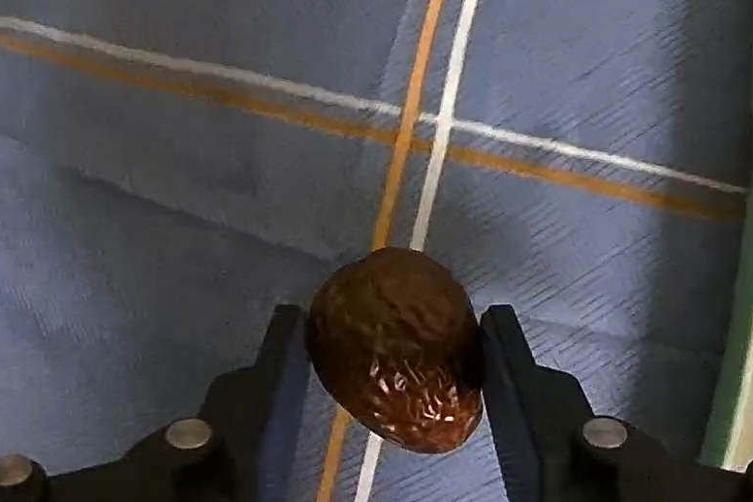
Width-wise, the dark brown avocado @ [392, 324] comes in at three centimetres.
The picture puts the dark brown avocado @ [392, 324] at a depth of eleven centimetres.
